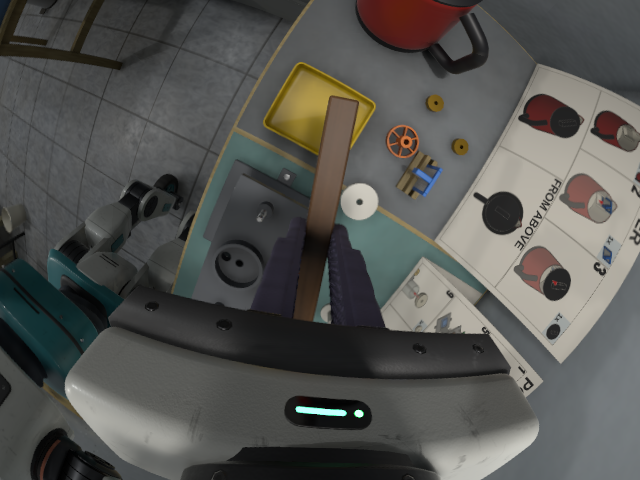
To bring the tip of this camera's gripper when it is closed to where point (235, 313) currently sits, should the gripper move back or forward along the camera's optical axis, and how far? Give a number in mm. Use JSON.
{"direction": "back", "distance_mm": 134}

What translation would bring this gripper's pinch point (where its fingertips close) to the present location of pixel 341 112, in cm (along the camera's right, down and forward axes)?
(1.6, -7.8, -5.1)

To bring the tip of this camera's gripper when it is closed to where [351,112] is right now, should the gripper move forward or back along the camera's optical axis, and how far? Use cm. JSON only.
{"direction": "back", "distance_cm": 5.1}

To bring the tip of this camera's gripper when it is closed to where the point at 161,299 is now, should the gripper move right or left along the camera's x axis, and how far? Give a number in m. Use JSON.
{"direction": "left", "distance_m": 0.047}

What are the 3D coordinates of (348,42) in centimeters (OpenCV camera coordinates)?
(4.3, -29.6, 31.8)

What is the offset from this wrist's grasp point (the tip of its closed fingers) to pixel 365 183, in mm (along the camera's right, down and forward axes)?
(72, -83, 190)

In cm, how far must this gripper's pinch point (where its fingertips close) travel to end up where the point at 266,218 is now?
7.7

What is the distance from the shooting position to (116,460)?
90.2cm

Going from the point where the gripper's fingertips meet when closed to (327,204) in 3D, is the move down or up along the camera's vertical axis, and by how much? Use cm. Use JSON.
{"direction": "up", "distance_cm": 2.0}

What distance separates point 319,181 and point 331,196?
1.3 cm

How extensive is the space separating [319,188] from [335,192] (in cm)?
1.1

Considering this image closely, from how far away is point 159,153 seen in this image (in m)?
1.12

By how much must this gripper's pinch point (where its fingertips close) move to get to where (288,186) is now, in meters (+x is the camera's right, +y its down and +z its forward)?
(-0.046, -0.078, 0.193)

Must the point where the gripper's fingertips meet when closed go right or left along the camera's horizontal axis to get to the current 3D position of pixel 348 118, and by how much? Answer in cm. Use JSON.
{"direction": "right", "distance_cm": 2.1}

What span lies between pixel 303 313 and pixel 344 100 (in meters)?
0.17

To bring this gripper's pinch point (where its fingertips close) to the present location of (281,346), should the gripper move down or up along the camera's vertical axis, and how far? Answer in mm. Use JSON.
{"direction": "down", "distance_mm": 32}

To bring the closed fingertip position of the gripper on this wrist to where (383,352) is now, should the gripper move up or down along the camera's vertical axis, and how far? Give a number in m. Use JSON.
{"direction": "down", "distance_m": 0.036}

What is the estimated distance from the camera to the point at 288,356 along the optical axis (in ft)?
0.21

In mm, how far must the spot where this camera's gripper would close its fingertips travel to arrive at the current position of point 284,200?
78

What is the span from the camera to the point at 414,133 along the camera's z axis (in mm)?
365
